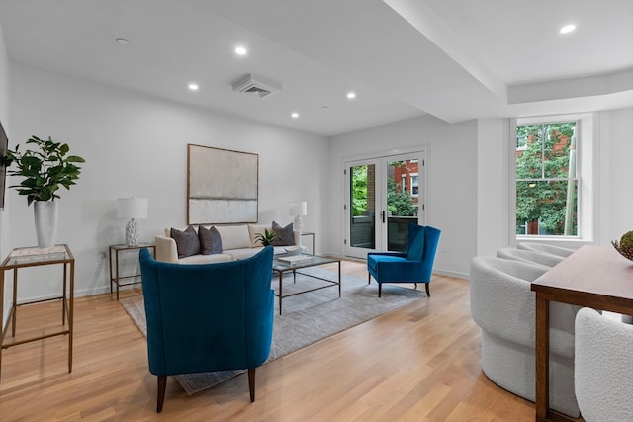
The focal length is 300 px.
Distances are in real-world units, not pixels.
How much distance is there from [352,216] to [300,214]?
4.53ft

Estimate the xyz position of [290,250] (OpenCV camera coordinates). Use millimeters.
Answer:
(-371, 560, 4289)

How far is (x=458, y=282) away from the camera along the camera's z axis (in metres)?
4.57

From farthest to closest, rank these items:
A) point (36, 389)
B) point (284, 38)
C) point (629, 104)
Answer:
point (629, 104) → point (284, 38) → point (36, 389)

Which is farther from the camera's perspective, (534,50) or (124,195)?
(124,195)

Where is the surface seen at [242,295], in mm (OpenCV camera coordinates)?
(-399, 461, 1641)

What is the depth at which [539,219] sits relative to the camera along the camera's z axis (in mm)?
4664

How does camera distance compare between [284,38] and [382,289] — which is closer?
[284,38]

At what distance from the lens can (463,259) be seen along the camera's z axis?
4828 mm

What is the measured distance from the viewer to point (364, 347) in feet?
8.02

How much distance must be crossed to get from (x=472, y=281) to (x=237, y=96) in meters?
3.83

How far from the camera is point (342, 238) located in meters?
6.65

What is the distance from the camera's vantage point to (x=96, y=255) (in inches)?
154

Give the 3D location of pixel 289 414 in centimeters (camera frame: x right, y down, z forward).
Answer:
(-15, 110, 164)

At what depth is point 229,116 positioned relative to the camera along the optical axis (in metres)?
5.22

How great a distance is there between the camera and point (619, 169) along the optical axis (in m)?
4.11

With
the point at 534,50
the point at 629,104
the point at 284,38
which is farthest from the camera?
the point at 629,104

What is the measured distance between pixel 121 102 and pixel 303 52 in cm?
290

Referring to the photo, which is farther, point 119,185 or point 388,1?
point 119,185

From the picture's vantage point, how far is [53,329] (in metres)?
2.75

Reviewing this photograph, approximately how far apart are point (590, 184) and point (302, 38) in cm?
455

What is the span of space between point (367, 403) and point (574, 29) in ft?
11.6

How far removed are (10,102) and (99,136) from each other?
85cm
